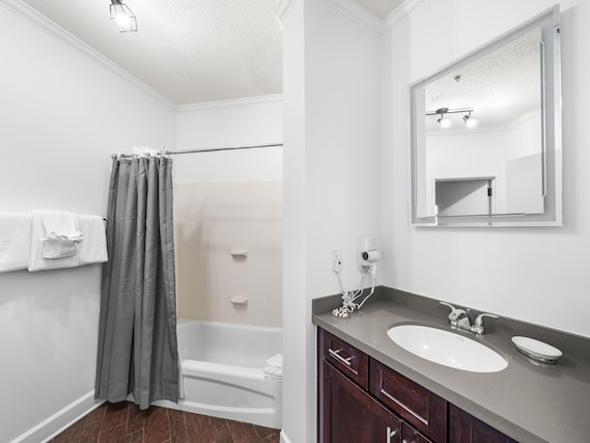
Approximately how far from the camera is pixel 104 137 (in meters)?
2.10

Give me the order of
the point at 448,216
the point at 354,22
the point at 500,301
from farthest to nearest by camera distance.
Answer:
1. the point at 354,22
2. the point at 448,216
3. the point at 500,301

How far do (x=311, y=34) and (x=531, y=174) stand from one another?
1.25 metres

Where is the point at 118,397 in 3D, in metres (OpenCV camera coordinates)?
(-1.29, 1.30, 1.91)

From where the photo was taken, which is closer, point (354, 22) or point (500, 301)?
point (500, 301)

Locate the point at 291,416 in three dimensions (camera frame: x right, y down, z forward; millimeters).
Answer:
(-10, 1105, 1415)

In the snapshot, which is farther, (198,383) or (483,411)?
(198,383)

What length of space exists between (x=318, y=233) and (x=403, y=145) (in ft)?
2.49

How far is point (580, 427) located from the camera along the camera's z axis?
52 cm

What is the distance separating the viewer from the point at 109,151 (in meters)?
2.15

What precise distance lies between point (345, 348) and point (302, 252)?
1.63ft

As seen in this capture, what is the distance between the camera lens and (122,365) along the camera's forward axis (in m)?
1.93

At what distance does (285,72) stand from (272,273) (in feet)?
5.65

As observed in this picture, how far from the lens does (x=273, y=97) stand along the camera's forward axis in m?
2.62

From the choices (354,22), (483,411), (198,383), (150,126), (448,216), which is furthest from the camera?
(150,126)

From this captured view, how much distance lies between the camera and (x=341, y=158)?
144 centimetres

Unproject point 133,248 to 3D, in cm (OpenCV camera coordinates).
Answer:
(-124, 21, 200)

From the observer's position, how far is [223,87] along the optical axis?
2474 mm

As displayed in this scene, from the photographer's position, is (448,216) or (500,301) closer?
(500,301)

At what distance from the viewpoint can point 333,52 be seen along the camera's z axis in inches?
55.4

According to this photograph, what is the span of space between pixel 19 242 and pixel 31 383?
0.88 meters

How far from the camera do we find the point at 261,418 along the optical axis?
5.60ft

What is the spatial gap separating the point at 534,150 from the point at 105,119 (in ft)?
9.20
